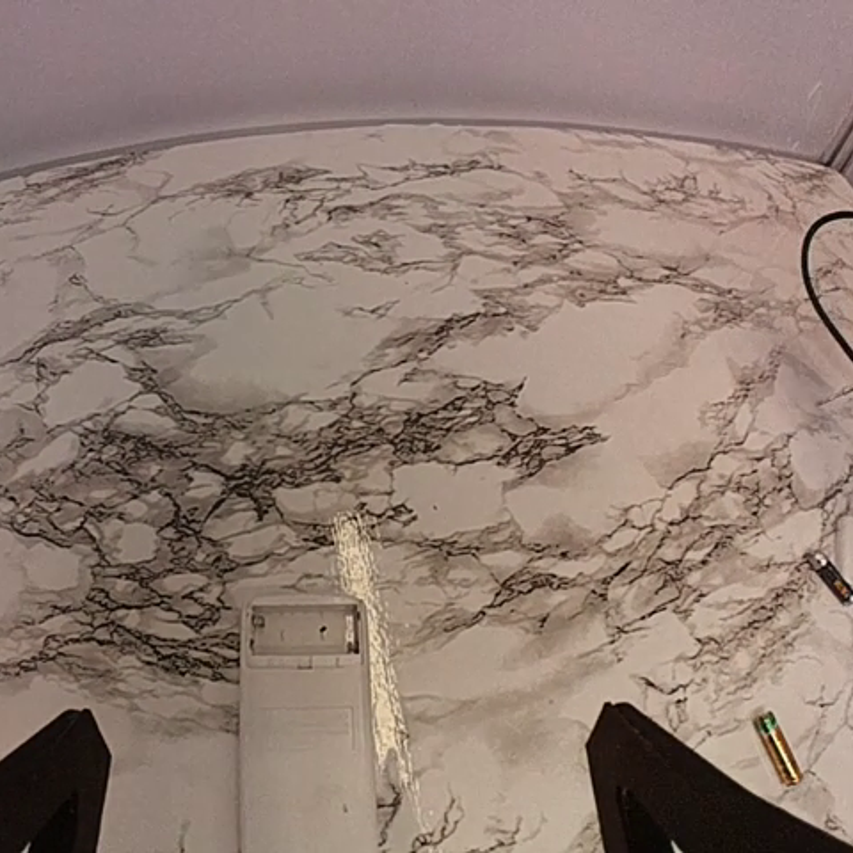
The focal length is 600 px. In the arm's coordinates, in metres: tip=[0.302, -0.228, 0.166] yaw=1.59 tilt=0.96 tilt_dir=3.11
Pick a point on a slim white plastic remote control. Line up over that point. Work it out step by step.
Slim white plastic remote control: pixel (304, 674)
Where the gripper would land: (324, 760)
Offset right in the picture ≈ -0.009 m
Offset up in the picture ≈ 0.037 m
Picture right, in the arm's axes = (cos(yaw), sin(yaw)) = (cos(1.59), sin(1.59)) = (-0.019, 1.000)
Picture up, in the arm's axes = (-sin(yaw), cos(yaw)) = (-1.000, -0.019)
Move = offset right × picture right + offset up × picture up = -0.009 × (-0.019, 1.000) + 0.037 × (-1.000, -0.019) = (-0.037, -0.010) m
New position = tip + move = (0.302, -0.228) + (-0.037, -0.010) = (0.265, -0.238) m
Distance to move = √((-0.037)² + (-0.010)²) = 0.038 m
Lined up before the move (within 0.02 m)? 0.038 ≥ 0.02, so no
